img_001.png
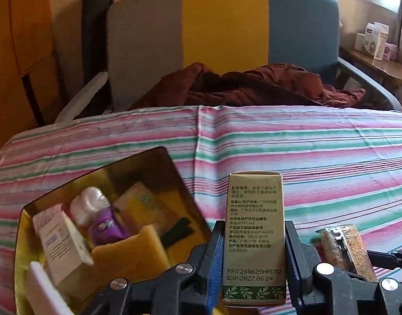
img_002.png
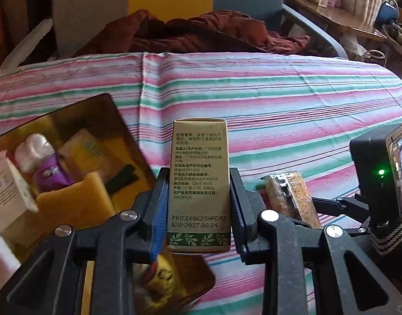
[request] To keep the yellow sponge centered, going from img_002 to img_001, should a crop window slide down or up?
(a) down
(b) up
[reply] a
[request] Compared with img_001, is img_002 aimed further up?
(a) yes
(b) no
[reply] b
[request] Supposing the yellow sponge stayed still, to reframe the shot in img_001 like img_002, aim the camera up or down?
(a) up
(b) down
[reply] b
